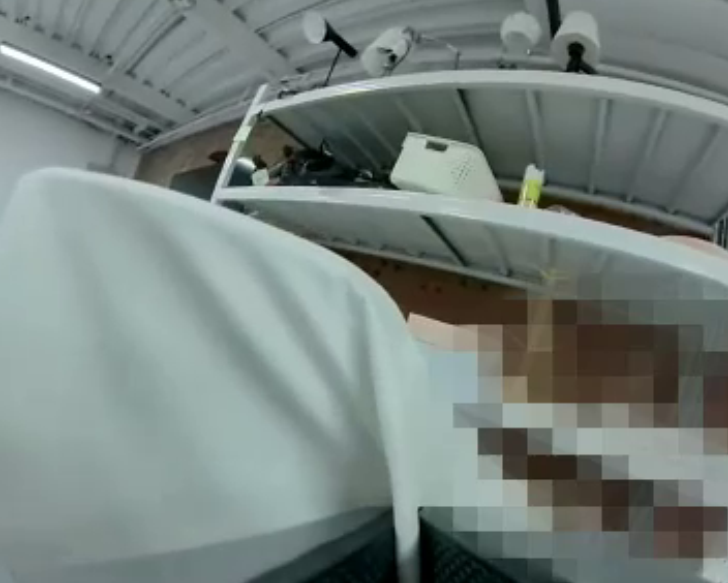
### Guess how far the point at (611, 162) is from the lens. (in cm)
~84.3 cm

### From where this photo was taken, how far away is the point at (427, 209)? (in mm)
~773 mm

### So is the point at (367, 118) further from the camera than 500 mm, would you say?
yes

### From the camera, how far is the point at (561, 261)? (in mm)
~746 mm

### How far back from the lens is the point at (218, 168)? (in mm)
~1839 mm

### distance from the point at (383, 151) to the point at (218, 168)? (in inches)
~40.6 in

